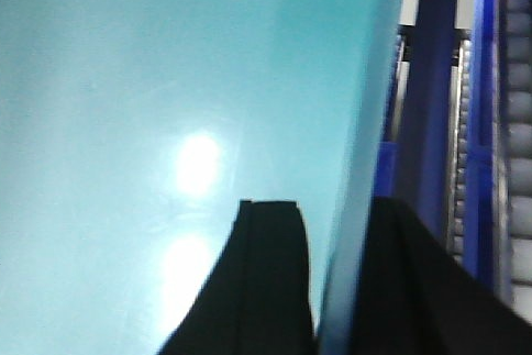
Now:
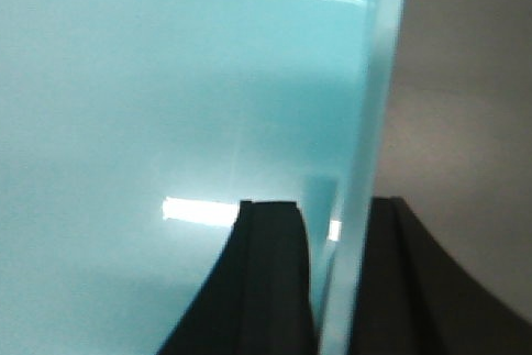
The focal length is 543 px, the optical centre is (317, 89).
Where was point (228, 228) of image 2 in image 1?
[229, 227]
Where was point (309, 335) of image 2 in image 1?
on the gripper
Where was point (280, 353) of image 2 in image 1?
on the gripper
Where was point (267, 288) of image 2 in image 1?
on the gripper
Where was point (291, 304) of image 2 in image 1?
on the gripper
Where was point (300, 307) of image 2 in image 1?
on the gripper
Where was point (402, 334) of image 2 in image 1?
on the gripper
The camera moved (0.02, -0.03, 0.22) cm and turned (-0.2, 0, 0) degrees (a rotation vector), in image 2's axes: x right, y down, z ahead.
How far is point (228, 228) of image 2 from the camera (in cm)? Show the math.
In image 1: (229, 227)
Lens distortion: small
Corrected for the turn = (229, 227) rotated by (0.2, 0, 0) degrees = (229, 225)
Parallax in y = 225 - 228 = -3 px, too small to triangulate
Depth by eye ~ 19.4 cm
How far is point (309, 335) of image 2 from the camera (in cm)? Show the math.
In image 1: it moves with the camera, so can't triangulate
Depth by eye ~ 7.6 cm
